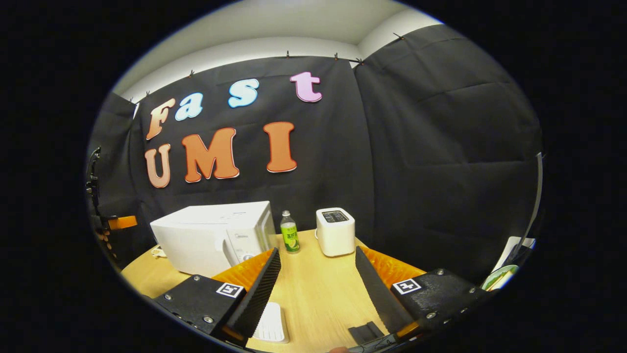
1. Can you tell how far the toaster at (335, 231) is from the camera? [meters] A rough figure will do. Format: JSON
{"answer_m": 0.51}
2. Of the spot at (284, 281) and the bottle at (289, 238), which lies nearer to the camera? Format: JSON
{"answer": "spot at (284, 281)"}
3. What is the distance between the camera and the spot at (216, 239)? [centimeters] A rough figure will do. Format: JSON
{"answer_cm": 32}
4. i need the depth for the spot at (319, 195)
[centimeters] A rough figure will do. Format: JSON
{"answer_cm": 88}
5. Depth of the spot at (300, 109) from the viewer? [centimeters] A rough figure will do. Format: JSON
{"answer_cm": 85}
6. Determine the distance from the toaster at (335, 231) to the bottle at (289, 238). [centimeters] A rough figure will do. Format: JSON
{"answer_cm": 19}
